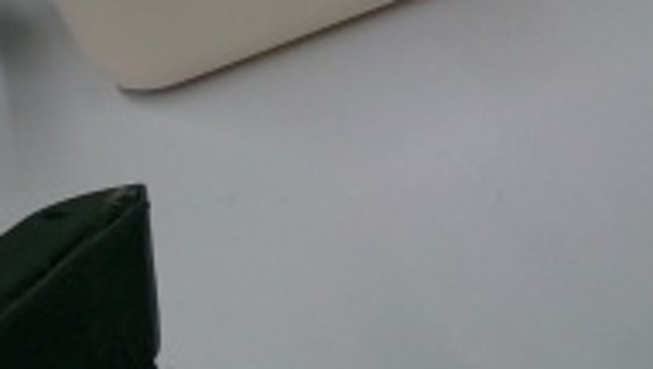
**Let me know the depth of point (600, 357).**
About 8.1 in.

**Where along the depth axis is point (641, 107), counting from the camera?**
Estimated at 11.1 in.

**How far away from the viewer does point (302, 339) sit?**
Maybe 9.4 in.

**please estimate depth for point (244, 70)**
14.4 in from the camera.

**Point (302, 339) to point (500, 339), how far?**
I get 2.4 in.

**Find the depth of point (305, 5).**
It's about 13.9 in away.

**Quick one: depth of point (500, 339)?**
Looks like 8.7 in.

